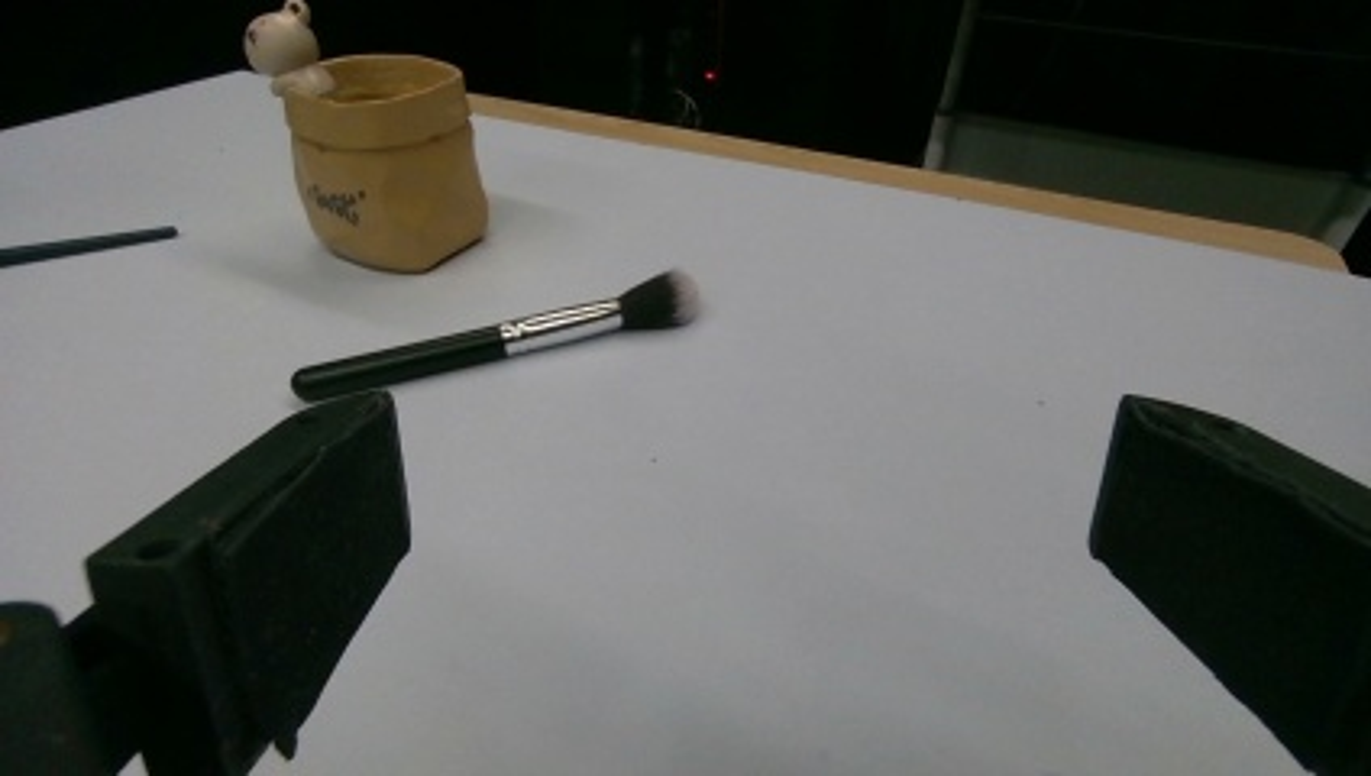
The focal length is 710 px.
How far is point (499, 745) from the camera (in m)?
0.15
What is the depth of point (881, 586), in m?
0.18
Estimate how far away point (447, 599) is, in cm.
18.2
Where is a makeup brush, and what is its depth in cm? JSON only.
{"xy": [658, 305], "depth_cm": 27.2}
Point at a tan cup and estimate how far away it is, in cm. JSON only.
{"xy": [383, 150], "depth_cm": 28.5}
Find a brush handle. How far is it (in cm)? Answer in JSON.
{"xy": [373, 370], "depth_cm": 24.8}
